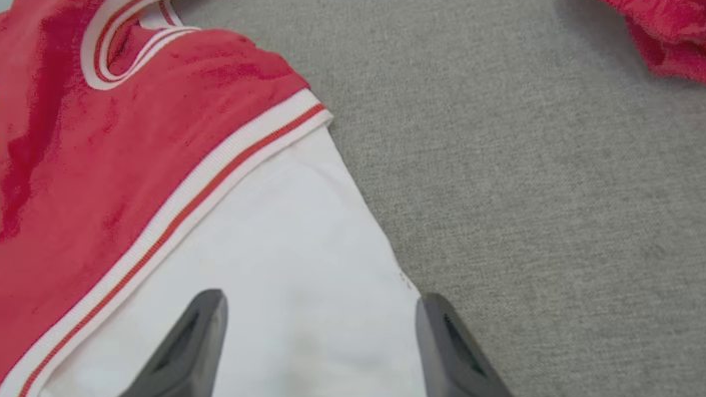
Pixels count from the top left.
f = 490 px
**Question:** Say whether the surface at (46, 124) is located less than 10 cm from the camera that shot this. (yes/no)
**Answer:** No

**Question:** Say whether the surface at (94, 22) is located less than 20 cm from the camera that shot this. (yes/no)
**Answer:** No

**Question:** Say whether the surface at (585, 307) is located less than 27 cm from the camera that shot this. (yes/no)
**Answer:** Yes

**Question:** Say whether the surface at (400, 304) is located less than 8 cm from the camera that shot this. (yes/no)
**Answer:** No

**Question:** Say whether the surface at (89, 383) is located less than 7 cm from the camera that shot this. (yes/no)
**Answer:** No

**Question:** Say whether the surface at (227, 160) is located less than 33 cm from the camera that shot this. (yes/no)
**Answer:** Yes

